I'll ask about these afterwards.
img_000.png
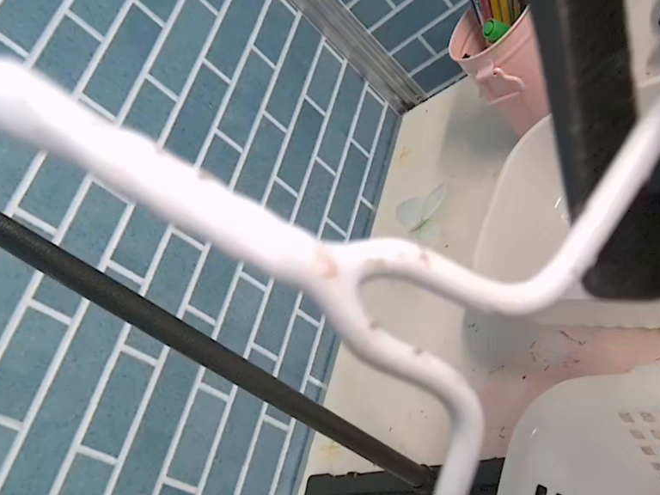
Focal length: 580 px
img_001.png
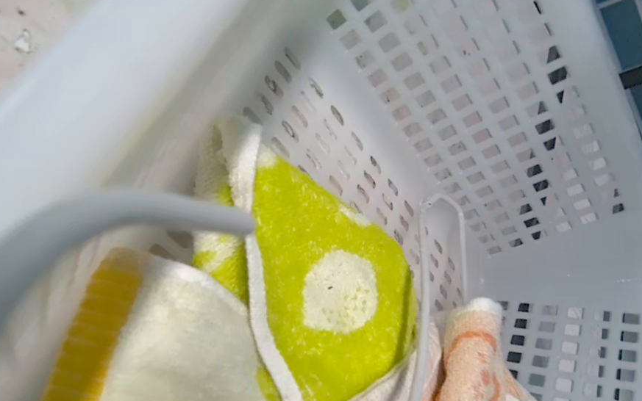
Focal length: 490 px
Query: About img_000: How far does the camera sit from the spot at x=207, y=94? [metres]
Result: 0.662 metres.
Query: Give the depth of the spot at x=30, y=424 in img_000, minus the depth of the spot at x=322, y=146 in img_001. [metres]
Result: 0.246 metres.
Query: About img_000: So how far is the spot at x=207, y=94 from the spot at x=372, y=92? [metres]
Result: 0.261 metres.
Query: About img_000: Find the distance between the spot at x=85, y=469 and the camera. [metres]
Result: 0.495 metres.
